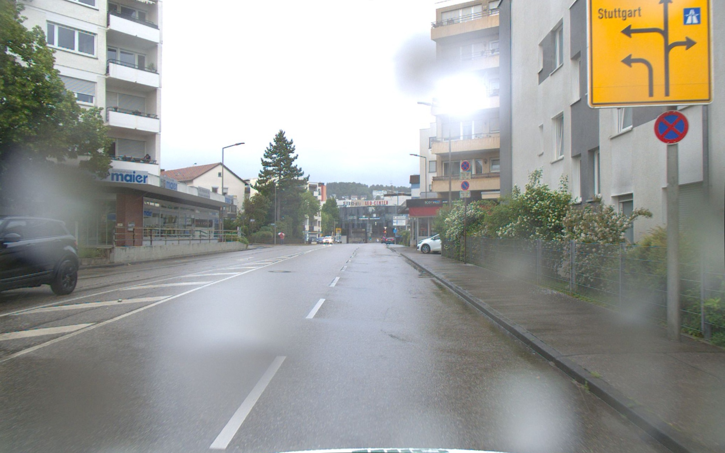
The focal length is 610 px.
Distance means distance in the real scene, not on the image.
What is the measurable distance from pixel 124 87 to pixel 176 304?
31049 millimetres

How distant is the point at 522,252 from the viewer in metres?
17.3

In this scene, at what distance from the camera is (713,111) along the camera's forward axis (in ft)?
36.2

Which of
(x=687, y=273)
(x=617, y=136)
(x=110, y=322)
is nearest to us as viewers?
(x=687, y=273)

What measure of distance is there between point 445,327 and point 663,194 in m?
6.44

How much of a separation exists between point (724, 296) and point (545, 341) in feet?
7.12

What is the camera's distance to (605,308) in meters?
10.5

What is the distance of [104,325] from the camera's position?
9175mm

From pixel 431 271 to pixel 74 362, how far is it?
618 inches

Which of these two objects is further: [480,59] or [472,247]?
[472,247]

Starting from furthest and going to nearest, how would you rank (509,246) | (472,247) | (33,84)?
(472,247)
(33,84)
(509,246)

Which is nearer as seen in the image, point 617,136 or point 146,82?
point 617,136

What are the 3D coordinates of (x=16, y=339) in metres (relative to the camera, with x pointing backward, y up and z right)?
(-8.00, -1.46, -4.62)

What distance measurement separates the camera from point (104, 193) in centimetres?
3195

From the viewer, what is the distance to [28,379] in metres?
5.82

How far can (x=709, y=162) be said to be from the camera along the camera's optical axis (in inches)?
432

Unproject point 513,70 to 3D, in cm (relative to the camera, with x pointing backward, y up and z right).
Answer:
(-808, 193, 192)

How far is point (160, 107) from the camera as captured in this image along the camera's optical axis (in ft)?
130

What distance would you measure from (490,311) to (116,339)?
249 inches

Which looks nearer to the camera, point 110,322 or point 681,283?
point 681,283

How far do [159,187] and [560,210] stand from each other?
24157 millimetres

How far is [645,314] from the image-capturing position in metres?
9.57

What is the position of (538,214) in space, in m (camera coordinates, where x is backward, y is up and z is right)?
(-16.70, 0.20, 4.66)
